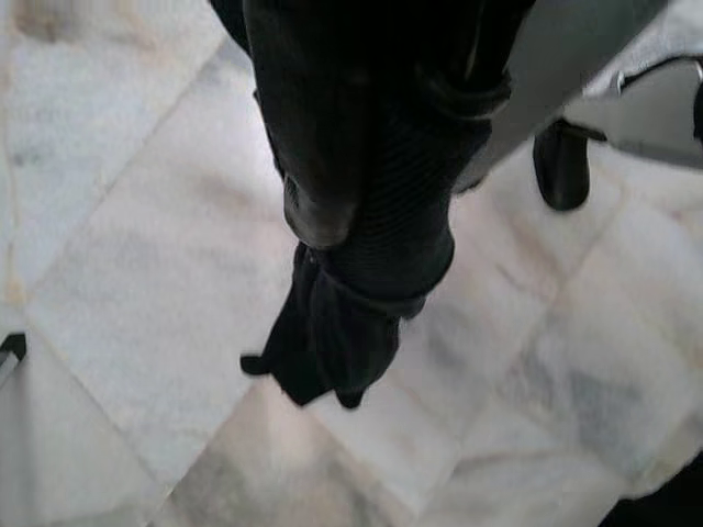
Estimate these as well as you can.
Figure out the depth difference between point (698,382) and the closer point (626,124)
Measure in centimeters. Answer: Approx. 22.1 cm.
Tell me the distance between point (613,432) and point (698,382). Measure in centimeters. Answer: Approx. 14.3 cm.
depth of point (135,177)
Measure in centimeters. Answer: Approx. 58.4 cm.
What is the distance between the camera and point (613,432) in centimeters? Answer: Approx. 61.6 cm.
